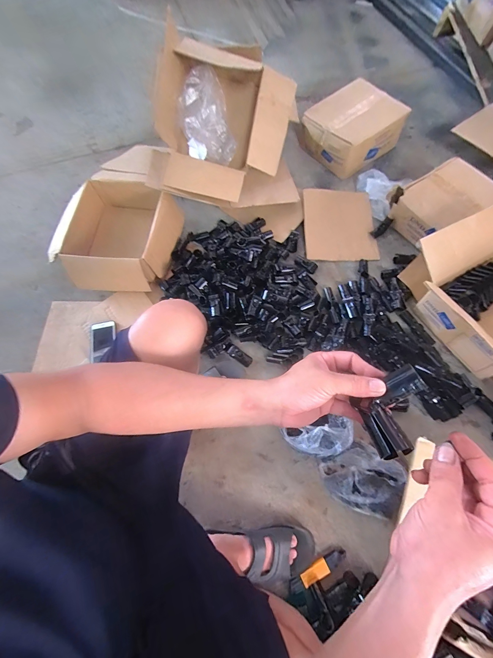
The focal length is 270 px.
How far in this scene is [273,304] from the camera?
87.3 cm

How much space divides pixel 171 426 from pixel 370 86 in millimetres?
1501

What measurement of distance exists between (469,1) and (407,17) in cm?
61.4

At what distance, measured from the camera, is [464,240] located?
75.9cm

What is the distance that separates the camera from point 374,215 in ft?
3.48

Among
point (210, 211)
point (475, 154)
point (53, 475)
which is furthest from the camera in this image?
point (475, 154)

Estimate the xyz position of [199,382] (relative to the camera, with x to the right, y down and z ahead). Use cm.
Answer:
(-5.9, 6.7, 34.7)

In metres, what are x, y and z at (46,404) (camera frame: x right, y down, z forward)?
(-0.214, 0.081, 0.294)

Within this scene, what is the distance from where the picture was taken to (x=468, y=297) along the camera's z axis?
80.4 centimetres

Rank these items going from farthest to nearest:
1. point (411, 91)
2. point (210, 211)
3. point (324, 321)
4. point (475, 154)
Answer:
point (411, 91) → point (475, 154) → point (210, 211) → point (324, 321)

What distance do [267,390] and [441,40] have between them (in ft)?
6.99

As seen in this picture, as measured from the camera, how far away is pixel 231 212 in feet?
3.31

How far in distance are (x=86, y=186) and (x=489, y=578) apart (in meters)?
1.33

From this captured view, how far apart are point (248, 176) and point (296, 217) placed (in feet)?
0.75

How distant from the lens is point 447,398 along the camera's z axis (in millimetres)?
764

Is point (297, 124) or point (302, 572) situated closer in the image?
point (302, 572)

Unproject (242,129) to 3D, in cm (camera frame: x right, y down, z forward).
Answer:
(-1.5, -75.0, 103.2)

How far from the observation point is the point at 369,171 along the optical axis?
1092mm

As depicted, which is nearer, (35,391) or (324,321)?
(35,391)

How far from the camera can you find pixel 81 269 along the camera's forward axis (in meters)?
0.93

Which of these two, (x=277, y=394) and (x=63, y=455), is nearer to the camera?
(x=277, y=394)

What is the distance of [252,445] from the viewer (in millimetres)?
767

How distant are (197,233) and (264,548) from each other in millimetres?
984
